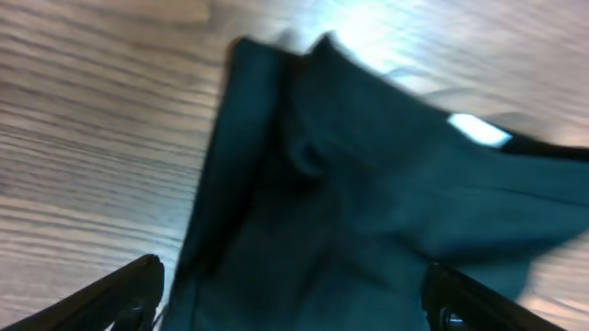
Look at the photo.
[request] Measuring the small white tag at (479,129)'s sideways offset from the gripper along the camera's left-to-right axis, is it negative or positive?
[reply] positive
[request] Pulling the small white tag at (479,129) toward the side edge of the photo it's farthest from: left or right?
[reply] left
